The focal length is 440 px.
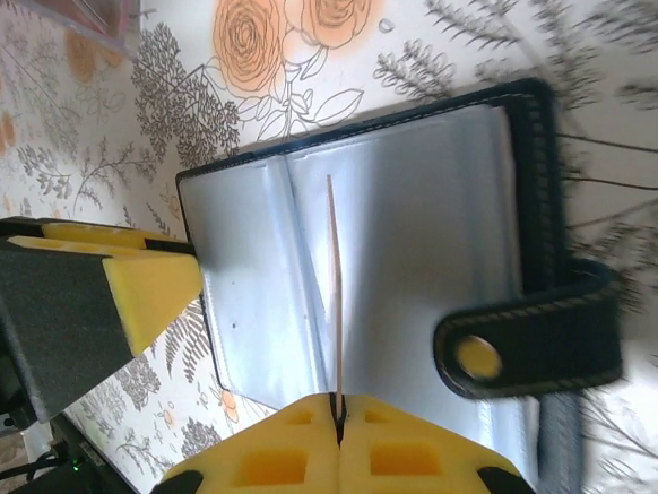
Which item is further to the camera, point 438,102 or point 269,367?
point 269,367

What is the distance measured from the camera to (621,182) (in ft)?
0.299

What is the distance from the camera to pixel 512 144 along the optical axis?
0.318ft

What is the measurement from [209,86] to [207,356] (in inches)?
5.10

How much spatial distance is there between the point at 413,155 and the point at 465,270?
32 mm

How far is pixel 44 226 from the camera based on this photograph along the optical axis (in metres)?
0.178

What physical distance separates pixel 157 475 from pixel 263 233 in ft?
0.804

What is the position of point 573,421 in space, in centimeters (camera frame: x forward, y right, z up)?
(10.4, 5.9, -4.2)

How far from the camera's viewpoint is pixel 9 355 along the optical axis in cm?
13.8

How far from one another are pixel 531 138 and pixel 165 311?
131mm

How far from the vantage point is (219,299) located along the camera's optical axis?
192mm

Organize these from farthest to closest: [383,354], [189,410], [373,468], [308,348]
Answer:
[189,410]
[308,348]
[383,354]
[373,468]

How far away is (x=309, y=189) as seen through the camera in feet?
0.462

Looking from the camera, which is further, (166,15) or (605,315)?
(166,15)

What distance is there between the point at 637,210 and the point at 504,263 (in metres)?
0.028

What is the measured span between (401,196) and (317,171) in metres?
0.032

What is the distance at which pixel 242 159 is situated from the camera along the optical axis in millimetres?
163

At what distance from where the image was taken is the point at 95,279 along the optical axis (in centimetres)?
14.1

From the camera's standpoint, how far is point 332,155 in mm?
132

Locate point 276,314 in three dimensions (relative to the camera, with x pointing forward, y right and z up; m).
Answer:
(0.164, -0.019, -0.025)

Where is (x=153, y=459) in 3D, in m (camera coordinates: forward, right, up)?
(0.310, -0.124, -0.150)

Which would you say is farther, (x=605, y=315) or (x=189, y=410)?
(x=189, y=410)

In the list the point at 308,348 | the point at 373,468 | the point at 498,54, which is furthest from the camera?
the point at 308,348
